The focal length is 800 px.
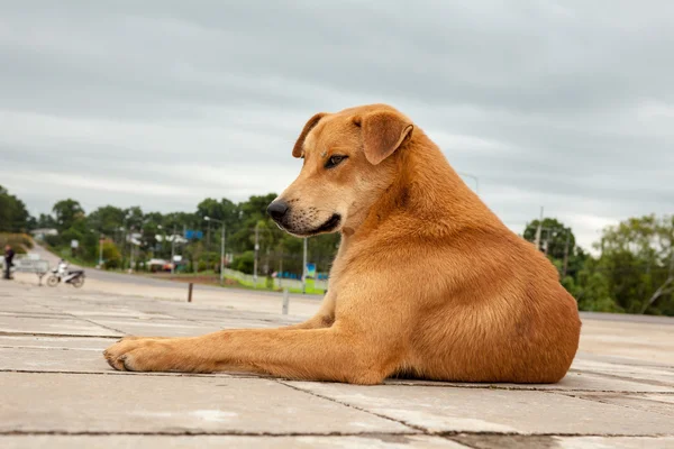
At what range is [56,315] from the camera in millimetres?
9367

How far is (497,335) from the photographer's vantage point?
4.65m

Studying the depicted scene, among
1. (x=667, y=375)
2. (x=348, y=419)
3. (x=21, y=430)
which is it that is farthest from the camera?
(x=667, y=375)

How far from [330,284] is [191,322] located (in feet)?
17.8

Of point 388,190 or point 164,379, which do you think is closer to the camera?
point 164,379

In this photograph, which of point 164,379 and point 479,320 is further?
point 479,320

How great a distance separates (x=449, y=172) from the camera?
4965mm

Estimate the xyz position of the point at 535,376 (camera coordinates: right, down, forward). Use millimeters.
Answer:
(1198, 920, 4844)

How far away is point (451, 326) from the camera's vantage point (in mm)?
4594

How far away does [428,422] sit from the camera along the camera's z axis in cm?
285

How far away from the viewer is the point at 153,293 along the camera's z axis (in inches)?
1612

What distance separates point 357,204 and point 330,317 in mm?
812

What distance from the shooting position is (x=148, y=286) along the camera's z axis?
5741 cm

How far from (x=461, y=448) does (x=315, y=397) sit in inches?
41.2

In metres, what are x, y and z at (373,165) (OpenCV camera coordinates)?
(0.22, -0.36, 4.85)

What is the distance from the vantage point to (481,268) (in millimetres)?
4672

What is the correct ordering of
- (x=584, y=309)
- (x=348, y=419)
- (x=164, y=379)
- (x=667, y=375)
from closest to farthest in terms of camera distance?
(x=348, y=419) → (x=164, y=379) → (x=667, y=375) → (x=584, y=309)

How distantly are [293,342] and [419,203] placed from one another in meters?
1.23

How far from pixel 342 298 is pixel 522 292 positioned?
1.10 meters

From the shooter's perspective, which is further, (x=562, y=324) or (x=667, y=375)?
(x=667, y=375)

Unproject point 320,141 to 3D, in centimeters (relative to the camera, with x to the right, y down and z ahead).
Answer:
(-10, -51, 496)

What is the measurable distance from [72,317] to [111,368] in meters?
5.62

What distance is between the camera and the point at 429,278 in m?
4.55
